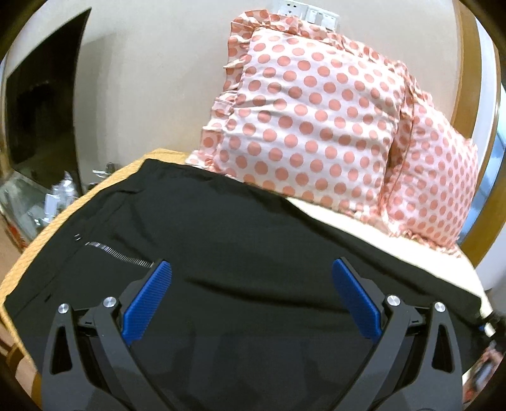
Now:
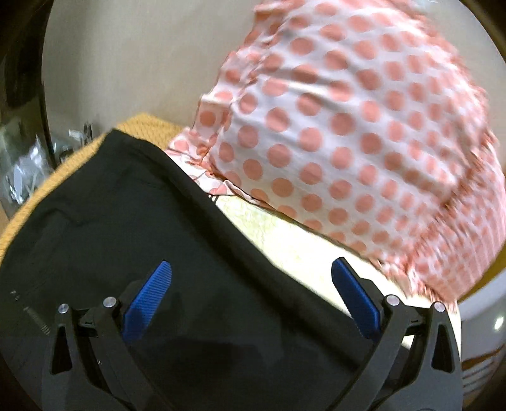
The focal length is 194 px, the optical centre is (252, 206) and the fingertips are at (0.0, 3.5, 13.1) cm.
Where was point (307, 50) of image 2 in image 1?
[259, 86]
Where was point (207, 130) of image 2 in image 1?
[210, 149]
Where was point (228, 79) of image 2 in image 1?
[217, 115]
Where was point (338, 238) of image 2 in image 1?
[328, 202]
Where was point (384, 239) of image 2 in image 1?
[358, 193]
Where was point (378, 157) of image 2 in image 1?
[330, 138]
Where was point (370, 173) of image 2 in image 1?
[329, 149]
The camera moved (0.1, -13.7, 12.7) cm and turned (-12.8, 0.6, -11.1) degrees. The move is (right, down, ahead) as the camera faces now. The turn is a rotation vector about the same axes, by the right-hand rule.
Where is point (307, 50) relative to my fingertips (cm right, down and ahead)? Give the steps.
In image 1: (259, 86)
Lens distortion: too large to triangulate
Depth ≈ 17.0 cm
Right of the camera ≈ 6.6 cm
Down from the camera ≈ -18.8 cm
Offset = (right, down, depth) − fingertips = (6.6, -18.8, 17.0) − (0.0, 3.5, 13.1) = (6.6, -22.3, 3.9) cm
Would the fingertips close on that exact spot? no
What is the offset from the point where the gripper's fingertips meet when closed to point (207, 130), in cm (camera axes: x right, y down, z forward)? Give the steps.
In image 1: (210, 149)
Lens distortion: small
Corrected for the turn = (210, 149) rotated by (12.8, -0.6, 11.1) degrees = (221, 89)
Parallax in y = 89 − 130 = -41 px
Pixels from centre = 89 − 206 = -117 px
Depth = (focal length × move down − pixels from centre × move ahead) ÷ parallax = (194 × (-13.7) − (-117) × 12.7) ÷ (-41) = (-2657.8 − (-1485.9)) ÷ (-41) = -1171.9 ÷ (-41) = 28.6 cm
Right of the camera ≈ -7.1 cm
Down from the camera ≈ -12.1 cm
Offset = (right, down, depth) − fingertips = (-7.1, -12.1, 28.6) − (0.0, 3.5, 13.1) = (-7.1, -15.6, 15.5) cm
Would the fingertips close on that exact spot? no
